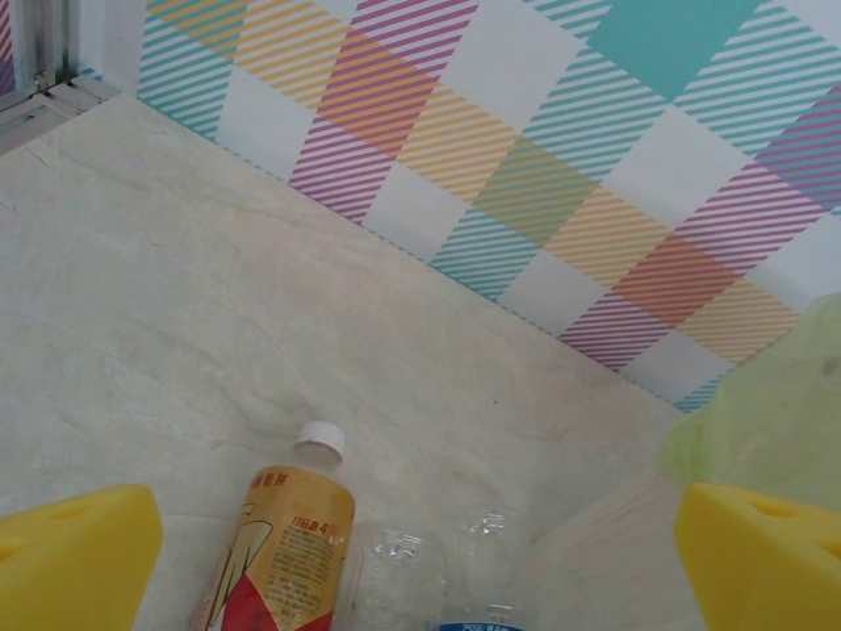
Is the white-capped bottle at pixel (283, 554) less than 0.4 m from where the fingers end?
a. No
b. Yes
b
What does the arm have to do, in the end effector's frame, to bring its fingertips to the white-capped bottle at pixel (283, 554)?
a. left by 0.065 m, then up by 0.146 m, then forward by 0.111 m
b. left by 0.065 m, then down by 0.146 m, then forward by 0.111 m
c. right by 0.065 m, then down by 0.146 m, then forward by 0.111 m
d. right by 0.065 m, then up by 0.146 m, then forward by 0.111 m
b
